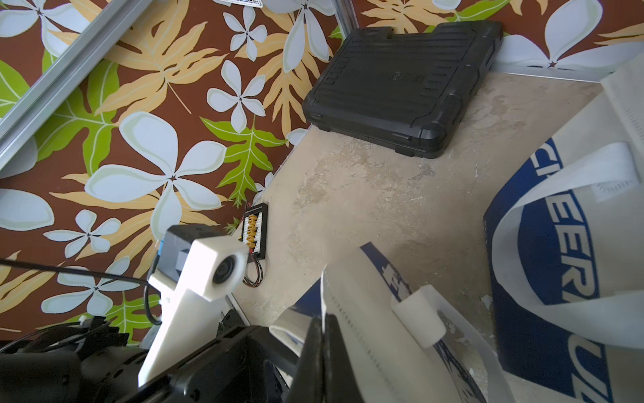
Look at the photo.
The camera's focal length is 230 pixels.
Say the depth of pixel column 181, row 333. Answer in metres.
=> 0.142 metres.
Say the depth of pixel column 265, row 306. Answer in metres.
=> 0.488 metres.
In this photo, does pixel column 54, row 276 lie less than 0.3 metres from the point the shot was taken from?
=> No.
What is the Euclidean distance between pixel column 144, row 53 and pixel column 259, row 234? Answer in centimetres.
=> 39.1 centimetres.
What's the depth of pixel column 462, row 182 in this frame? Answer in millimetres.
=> 408 millimetres.
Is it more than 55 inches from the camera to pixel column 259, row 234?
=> No.
